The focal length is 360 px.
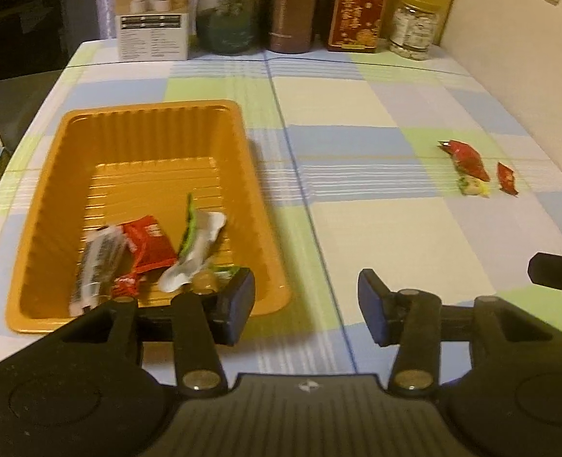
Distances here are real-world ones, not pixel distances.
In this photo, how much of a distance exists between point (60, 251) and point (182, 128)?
201 mm

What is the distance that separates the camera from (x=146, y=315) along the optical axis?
0.310 feet

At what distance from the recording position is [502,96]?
0.613 metres

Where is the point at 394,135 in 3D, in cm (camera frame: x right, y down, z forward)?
(16.5, -13.4, 50.0)

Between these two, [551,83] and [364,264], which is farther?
[551,83]

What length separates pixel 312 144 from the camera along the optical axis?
0.470m

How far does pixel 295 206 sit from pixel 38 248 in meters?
0.266

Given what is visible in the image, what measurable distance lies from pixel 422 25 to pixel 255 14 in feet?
1.154

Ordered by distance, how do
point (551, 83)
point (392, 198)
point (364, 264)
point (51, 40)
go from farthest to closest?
point (51, 40), point (551, 83), point (392, 198), point (364, 264)

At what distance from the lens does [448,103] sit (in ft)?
1.925

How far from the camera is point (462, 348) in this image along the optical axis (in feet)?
0.957

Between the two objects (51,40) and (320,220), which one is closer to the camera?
(320,220)

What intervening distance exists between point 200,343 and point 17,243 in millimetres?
357

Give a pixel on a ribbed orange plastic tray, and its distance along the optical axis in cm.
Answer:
(243, 194), 32.6 cm

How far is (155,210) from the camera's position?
372mm

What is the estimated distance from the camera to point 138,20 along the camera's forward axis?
51.4 centimetres

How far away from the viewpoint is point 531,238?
387 mm

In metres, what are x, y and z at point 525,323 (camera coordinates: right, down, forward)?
(0.060, 0.026, 0.073)
